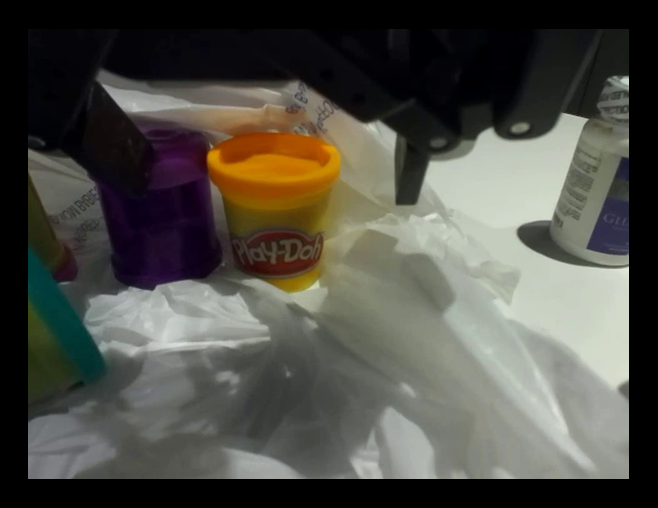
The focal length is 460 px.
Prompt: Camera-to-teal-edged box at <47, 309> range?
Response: In this image, the depth of the teal-edged box at <47, 309> is roughly 0.134 m.

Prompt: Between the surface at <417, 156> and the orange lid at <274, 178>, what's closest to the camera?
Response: For the surface at <417, 156> versus the orange lid at <274, 178>, closer to the camera is the surface at <417, 156>.

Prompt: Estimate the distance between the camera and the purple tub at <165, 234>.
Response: The purple tub at <165, 234> lies at roughly 0.172 m from the camera.

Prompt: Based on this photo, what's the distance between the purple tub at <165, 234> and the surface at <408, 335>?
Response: The surface at <408, 335> lies at a distance from the purple tub at <165, 234> of about 0.096 m.

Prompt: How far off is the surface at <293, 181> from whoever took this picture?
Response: The camera is separated from the surface at <293, 181> by 0.159 m.

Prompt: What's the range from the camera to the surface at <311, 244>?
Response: By my estimate, the surface at <311, 244> is 0.177 m from the camera.

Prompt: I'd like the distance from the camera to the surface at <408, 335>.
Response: The distance between the lens and the surface at <408, 335> is 0.166 m.

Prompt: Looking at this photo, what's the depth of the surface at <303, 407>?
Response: The depth of the surface at <303, 407> is 0.144 m.

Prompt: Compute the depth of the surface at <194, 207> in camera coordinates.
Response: Looking through the camera, the surface at <194, 207> is about 0.174 m away.

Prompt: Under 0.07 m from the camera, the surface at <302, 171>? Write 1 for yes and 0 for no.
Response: 0

